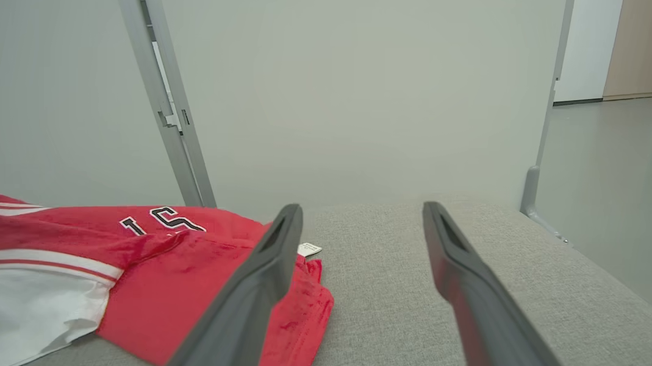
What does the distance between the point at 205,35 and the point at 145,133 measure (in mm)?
266

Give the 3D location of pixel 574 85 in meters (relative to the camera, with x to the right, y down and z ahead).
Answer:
(2.474, -0.976, 2.769)

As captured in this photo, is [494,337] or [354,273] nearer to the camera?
[494,337]

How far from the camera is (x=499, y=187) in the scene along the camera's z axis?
891 mm

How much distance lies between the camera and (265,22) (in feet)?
2.195

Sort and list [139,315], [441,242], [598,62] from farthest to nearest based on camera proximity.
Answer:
[598,62] > [139,315] > [441,242]

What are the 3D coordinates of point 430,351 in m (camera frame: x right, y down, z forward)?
(0.084, 0.135, 0.232)

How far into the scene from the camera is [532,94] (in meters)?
0.790

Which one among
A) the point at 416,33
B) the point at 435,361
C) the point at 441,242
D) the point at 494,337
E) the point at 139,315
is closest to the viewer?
the point at 494,337

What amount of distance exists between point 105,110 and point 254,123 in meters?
0.323

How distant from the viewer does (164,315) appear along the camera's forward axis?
0.271 meters

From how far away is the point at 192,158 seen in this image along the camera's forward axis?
2.512 ft

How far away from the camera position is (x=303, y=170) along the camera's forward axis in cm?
80.5

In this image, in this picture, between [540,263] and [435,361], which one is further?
[540,263]

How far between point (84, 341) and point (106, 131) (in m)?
0.588

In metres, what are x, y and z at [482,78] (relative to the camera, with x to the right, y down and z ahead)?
(0.410, -0.274, 0.762)

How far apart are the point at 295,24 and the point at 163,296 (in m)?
0.605

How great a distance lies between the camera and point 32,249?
11.92 inches

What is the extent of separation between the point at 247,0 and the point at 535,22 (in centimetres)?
70.1

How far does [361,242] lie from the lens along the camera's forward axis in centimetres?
38.1

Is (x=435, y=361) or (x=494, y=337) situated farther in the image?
(x=435, y=361)

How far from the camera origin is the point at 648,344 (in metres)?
0.212

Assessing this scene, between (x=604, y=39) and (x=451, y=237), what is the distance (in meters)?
3.908
